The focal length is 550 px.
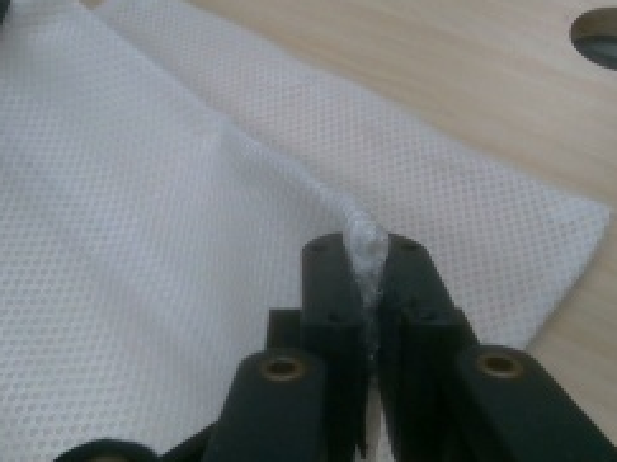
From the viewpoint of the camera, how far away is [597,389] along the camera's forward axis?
19.1 cm

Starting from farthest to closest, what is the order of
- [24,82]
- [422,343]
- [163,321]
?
[24,82], [163,321], [422,343]

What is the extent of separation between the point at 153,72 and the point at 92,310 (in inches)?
4.50

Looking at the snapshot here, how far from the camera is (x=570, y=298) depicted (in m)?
0.209

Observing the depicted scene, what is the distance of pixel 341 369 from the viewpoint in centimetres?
8.2

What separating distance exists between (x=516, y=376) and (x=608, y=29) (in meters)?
0.279

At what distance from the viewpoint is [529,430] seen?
6.0 centimetres

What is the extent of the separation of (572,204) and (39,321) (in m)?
0.216

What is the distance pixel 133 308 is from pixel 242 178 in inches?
2.55

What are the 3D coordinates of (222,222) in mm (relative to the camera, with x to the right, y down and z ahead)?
(-34, -3, 216)

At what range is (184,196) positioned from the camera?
22.6cm

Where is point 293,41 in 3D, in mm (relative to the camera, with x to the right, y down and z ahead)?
(-8, -100, 295)

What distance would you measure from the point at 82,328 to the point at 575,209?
0.656 ft

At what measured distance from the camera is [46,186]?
0.763ft

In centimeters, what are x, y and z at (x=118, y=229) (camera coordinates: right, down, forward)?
(-7.7, 0.0, 22.2)

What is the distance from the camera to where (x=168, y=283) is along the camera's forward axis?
211mm

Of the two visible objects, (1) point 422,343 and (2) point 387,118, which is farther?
(2) point 387,118

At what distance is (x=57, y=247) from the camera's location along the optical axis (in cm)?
22.0

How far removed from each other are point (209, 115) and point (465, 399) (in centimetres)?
20.3

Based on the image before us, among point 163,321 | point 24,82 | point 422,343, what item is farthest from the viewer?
point 24,82

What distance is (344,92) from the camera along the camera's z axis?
0.270 metres

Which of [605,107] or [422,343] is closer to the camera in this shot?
[422,343]
